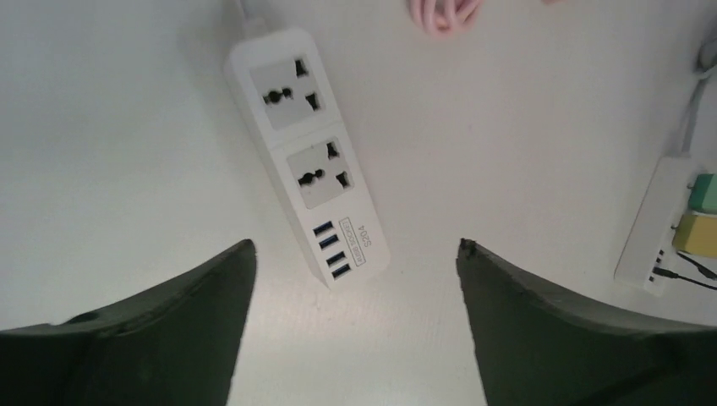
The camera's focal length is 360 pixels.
The estimated depth of the blue USB ports @ (329, 242) from the camera is 0.224 m.
The depth of the white strip @ (305, 156) is 0.209 m.
The white strip @ (305, 156) and the surface at (367, 376) sit about 0.187 m from each other.
Seen from the camera, the surface at (116, 318) lies at a depth of 0.072 m.
The direct distance between the blue USB ports @ (329, 242) and the surface at (687, 139) works out to 0.475 m.
Measured in 3D, the distance from the surface at (356, 387) to the surface at (425, 312) is 0.082 m.
